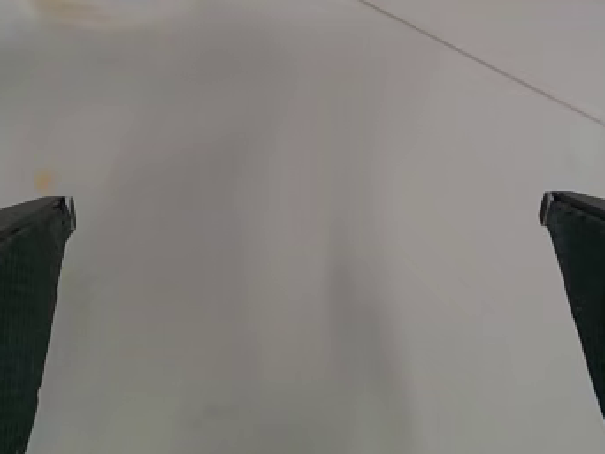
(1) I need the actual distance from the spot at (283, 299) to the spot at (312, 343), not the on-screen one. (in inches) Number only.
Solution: 0.7
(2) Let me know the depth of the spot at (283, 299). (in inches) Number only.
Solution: 8.4
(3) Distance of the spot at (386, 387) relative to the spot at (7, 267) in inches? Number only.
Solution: 5.2
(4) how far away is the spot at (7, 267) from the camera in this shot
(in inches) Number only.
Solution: 3.0
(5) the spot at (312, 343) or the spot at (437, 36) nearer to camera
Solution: spot at (312, 343)
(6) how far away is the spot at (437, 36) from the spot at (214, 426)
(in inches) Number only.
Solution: 10.4
